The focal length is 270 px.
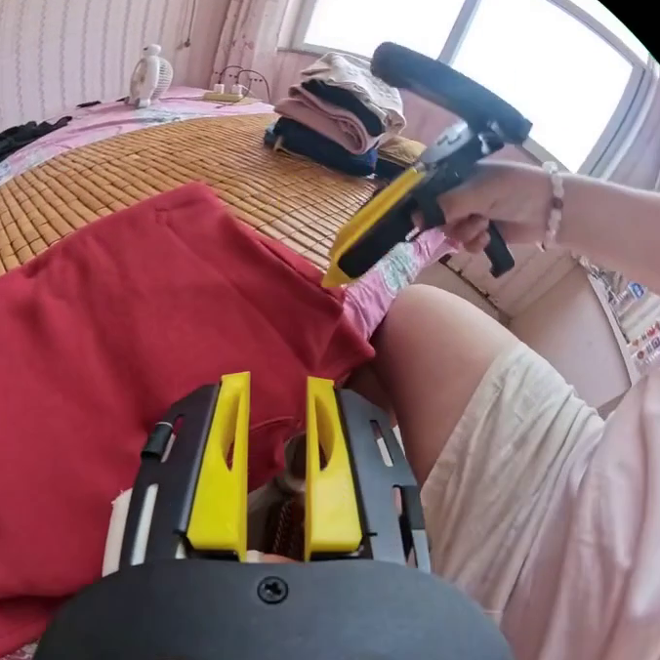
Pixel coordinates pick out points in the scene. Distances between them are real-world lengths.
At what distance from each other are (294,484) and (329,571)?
66.4 cm

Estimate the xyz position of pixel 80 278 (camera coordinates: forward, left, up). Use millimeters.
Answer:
(194, 237, 61)

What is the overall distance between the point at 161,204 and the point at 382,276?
33.6 cm

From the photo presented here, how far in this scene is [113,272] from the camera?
0.697 ft

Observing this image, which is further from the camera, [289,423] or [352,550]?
[289,423]

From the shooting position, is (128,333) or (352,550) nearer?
(352,550)

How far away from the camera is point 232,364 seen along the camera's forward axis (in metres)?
0.22

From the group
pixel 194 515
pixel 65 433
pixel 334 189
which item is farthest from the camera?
pixel 334 189

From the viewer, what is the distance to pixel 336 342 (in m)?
0.30

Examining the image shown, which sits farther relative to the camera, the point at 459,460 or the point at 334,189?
the point at 334,189

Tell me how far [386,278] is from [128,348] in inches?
15.19

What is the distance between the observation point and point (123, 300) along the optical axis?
0.21 m

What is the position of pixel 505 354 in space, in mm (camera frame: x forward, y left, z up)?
(277, -197, -21)

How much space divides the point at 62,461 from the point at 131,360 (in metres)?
0.10

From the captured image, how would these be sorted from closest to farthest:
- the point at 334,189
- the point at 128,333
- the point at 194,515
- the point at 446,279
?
the point at 194,515
the point at 128,333
the point at 334,189
the point at 446,279

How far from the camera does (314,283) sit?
0.953ft

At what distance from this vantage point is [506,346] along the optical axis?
288mm

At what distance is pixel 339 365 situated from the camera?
0.985 ft

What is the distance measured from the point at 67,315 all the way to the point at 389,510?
0.930 ft

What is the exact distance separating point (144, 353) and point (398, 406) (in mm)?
304

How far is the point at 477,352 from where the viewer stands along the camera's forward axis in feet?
0.96

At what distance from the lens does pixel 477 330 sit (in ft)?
1.04

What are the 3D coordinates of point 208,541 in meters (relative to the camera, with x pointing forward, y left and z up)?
(0.048, 0.028, -0.050)
